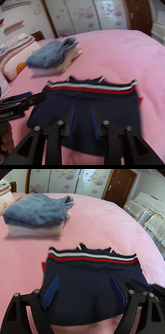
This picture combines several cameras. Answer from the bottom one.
The distance from the camera to the pink bed at (20,258) is 7.3 inches.
The navy sweater at (90,283) appears at a camera distance of 6.8 inches.
The spot at pixel (91,261) is at a depth of 8.1 inches.
In this image, the depth of the spot at pixel (91,191) is roughly 59.7 inches.
Weighing the spot at pixel (149,261) against the spot at pixel (20,264) for camera distance, the nearer is the spot at pixel (20,264).
